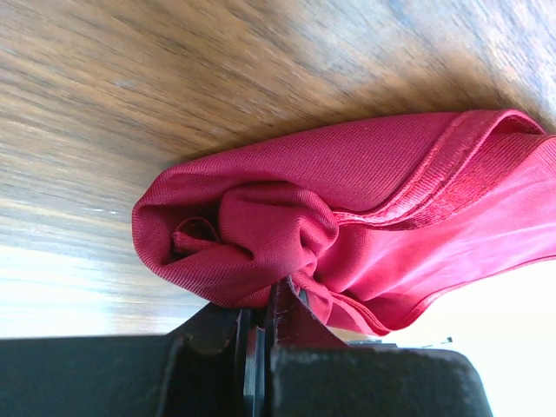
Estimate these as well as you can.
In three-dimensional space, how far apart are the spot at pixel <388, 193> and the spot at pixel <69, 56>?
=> 0.081 m
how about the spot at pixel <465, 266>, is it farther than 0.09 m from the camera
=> yes
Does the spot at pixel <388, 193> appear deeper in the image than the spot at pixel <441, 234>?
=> no
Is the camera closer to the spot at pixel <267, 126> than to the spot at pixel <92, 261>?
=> yes
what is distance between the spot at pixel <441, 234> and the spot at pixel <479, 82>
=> 0.089 m
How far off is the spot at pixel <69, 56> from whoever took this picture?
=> 0.062 m
